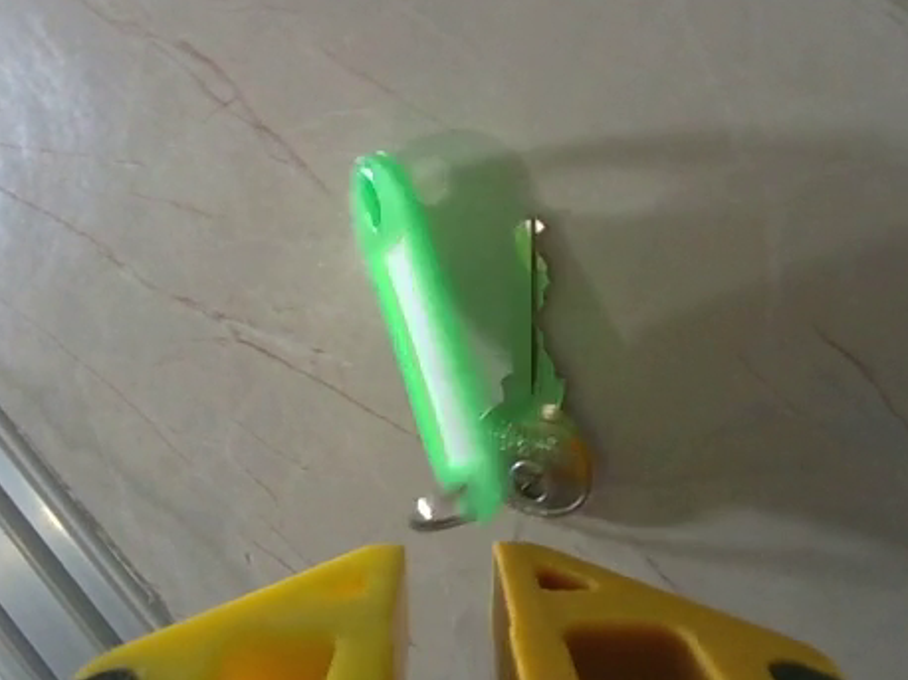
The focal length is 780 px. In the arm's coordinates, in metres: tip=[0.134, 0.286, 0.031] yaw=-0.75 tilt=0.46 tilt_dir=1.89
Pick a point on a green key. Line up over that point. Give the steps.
Green key: pixel (441, 336)
Where the gripper would land: (486, 532)
Error right in the image ~ -0.007 m
Error up in the image ~ 0.026 m
Image right, in the arm's axes = (cos(yaw), sin(yaw)) = (cos(-0.75), sin(-0.75)) = (0.732, -0.682)
Image up, in the arm's axes = (-sin(yaw), cos(yaw)) = (0.682, 0.732)
Move = error right * image right + error up * image up = -0.007 * (0.732, -0.682) + 0.026 * (0.682, 0.732) = (0.013, 0.024) m
Target = tip + move = (0.134, 0.286) + (0.013, 0.024) = (0.147, 0.310) m
Length of the move = sqrt(0.013**2 + 0.024**2) = 0.027 m
Lined up before the move (within 0.02 m)? 0.027 >= 0.02, so no
